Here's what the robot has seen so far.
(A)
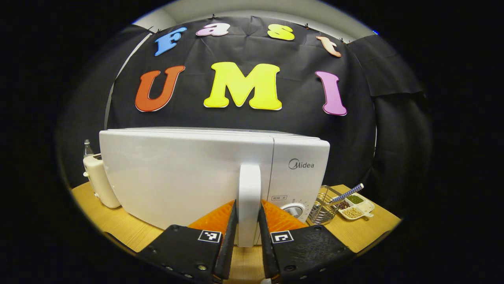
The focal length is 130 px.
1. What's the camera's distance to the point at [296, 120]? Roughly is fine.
523 millimeters
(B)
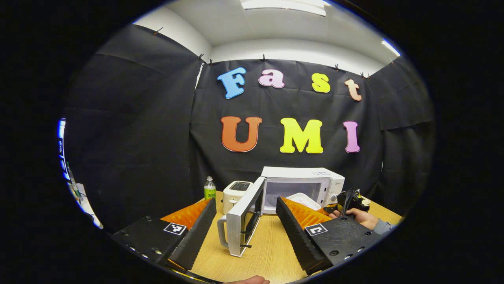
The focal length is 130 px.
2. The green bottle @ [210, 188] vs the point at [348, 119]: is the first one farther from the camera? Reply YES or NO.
NO
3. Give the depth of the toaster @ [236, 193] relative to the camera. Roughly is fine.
504 millimeters
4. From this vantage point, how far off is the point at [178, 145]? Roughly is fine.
856 millimeters
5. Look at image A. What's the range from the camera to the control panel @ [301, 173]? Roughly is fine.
131 millimeters
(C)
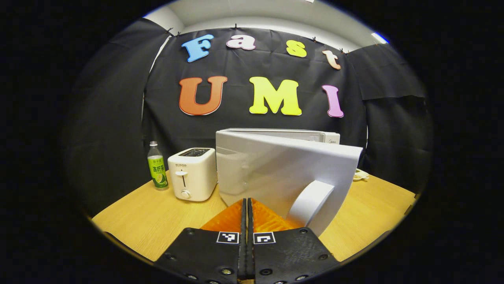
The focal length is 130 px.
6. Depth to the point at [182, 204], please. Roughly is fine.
306 millimeters
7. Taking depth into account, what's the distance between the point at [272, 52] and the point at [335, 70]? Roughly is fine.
592 millimeters
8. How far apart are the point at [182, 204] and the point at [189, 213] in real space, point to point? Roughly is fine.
55 millimeters
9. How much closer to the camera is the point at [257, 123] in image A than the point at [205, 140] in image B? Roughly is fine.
442 millimeters
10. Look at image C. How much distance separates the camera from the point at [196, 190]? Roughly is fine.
326 millimeters
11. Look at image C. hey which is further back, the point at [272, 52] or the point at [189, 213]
The point at [272, 52]
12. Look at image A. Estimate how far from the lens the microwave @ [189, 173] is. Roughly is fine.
127 millimeters
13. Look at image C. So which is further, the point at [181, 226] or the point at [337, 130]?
The point at [337, 130]
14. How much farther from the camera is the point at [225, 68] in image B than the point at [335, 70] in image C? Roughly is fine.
268 millimeters
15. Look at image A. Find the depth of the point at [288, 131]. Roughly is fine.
524 millimeters
